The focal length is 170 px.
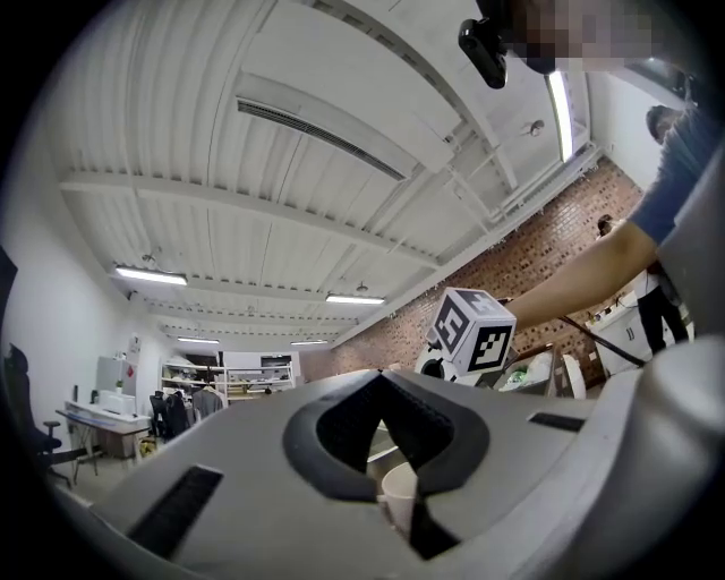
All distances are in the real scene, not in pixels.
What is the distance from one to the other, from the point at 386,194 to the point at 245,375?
16.443 feet

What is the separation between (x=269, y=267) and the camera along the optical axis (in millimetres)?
2298

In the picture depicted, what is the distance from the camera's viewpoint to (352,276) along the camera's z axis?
2.977m

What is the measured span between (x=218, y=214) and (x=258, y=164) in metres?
0.730

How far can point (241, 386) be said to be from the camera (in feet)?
10.588

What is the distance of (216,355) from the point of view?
11.720 ft

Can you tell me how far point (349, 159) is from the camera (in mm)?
1298

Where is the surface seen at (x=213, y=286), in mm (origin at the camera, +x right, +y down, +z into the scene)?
(-2354, -25, 2095)

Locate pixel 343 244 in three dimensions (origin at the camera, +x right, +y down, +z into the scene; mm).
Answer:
(-319, -584, 2234)

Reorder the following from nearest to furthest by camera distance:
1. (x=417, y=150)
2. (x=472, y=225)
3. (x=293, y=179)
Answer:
(x=417, y=150) < (x=293, y=179) < (x=472, y=225)

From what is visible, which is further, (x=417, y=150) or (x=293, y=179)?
(x=293, y=179)

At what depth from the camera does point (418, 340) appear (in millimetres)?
3178

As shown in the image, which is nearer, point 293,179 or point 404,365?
point 293,179

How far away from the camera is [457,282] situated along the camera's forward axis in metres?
2.777

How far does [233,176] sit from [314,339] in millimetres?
3841

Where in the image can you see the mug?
(399,493)

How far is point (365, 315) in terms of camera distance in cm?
410.1

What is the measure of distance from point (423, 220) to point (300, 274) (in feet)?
6.551
